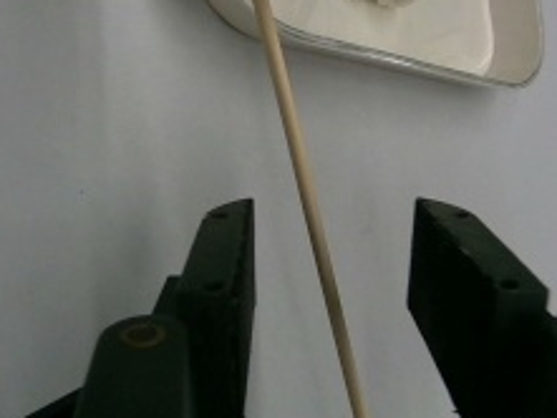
**Question:** does the spot at pixel <331, 185> sit further than 40 cm away from the lens
Answer yes or no.
**Answer:** no

**Question:** When you look at this picture and think about how far things are from the camera, which would you say is nearer, the spot at pixel <16, 167> or the spot at pixel <182, 162>? Tell me briefly.
**Answer:** The spot at pixel <16, 167>.

**Question:** Give me the range from the camera to the spot at pixel <253, 406>. Answer in a sentence.
**Answer:** I'd estimate 13.4 cm.

**Question:** checking depth order, the spot at pixel <429, 414> or the spot at pixel <215, 195> nearer the camera? Answer in a sentence.
**Answer:** The spot at pixel <215, 195> sits closer.

**Question:** Estimate the camera's range to the spot at pixel <321, 341>. Answer in a sentence.
**Answer:** I'd say 14.9 cm.

